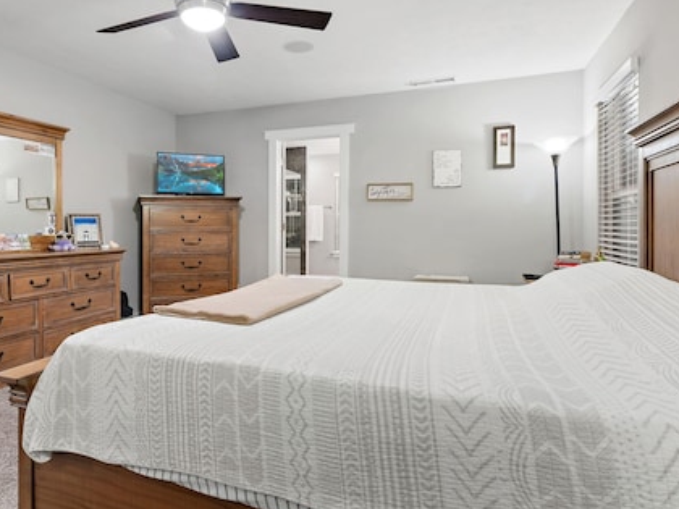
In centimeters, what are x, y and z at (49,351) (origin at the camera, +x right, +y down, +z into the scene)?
(-224, 75, 320)

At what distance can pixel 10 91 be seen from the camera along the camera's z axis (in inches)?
126

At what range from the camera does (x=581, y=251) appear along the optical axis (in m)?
4.32

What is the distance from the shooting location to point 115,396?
119 cm

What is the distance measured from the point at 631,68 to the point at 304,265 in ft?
14.5

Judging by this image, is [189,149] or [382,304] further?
[189,149]

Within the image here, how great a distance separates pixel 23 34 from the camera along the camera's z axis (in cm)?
287

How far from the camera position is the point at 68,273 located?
132 inches

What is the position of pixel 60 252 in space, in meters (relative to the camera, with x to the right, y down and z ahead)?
(-2.22, -0.01, 3.27)

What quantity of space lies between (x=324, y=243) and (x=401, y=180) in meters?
2.64

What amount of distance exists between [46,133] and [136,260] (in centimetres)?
173

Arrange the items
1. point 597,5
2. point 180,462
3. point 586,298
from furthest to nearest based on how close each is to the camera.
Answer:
1. point 597,5
2. point 586,298
3. point 180,462

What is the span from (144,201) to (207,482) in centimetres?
397

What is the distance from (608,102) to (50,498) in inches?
164

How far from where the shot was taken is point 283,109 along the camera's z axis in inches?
199

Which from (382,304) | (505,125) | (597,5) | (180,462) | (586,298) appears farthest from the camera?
(505,125)

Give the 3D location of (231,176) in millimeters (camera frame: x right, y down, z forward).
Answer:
(-1331, -953, 5247)

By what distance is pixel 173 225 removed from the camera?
4.65 metres

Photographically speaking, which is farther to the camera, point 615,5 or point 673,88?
point 615,5

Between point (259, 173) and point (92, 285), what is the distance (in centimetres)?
231

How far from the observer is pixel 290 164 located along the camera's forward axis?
267 inches

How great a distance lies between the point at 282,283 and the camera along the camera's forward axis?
8.18 feet

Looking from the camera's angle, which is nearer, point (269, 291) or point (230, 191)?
point (269, 291)
